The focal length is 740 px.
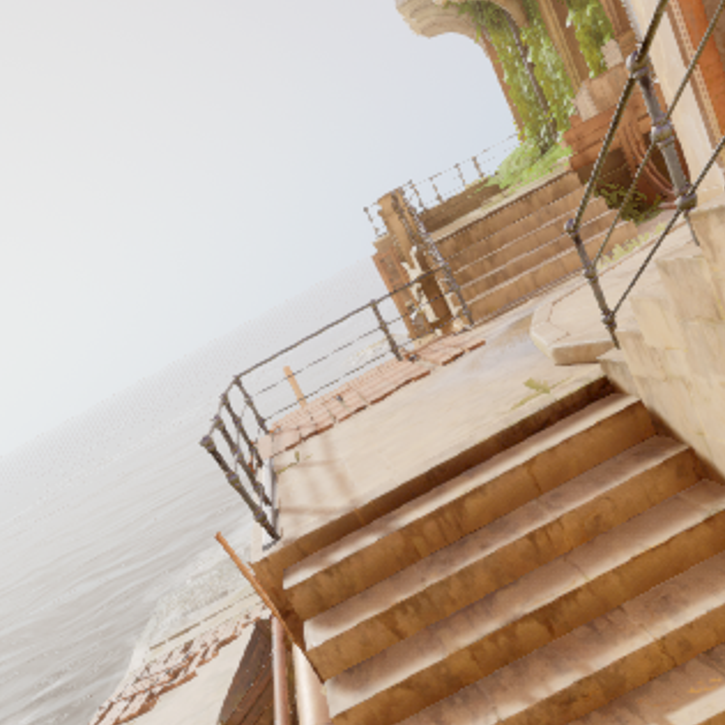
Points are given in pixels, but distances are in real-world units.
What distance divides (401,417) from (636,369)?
9.73 feet

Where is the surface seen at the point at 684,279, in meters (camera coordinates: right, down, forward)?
(1.72, -0.40, 4.12)

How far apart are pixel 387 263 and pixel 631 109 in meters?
12.4

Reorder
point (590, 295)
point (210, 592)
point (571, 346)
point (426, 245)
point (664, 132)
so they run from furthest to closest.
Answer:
point (210, 592), point (426, 245), point (590, 295), point (571, 346), point (664, 132)

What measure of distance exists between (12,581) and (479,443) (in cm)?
5752

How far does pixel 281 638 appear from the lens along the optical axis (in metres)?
9.30

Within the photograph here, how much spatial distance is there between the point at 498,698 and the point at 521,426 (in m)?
2.21

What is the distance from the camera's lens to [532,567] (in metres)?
4.79

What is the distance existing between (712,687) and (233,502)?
131 ft

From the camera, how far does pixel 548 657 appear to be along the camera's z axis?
166 inches

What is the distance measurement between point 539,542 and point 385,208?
1173cm

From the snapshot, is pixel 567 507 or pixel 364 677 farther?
pixel 567 507

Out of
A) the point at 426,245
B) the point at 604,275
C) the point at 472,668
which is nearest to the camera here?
the point at 472,668

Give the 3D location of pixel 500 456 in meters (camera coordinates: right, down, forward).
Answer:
(1.05, 0.75, 5.57)

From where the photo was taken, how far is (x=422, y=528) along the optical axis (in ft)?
17.0

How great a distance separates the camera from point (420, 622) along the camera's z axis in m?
4.72

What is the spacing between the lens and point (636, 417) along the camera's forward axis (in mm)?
5321

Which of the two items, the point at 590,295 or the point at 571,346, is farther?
the point at 590,295

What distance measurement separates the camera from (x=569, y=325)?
7.08m

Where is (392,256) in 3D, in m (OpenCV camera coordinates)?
(0.91, -3.05, 24.03)

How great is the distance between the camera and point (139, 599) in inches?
1279

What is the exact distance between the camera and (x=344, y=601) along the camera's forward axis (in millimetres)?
5104

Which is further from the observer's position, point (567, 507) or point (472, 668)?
point (567, 507)
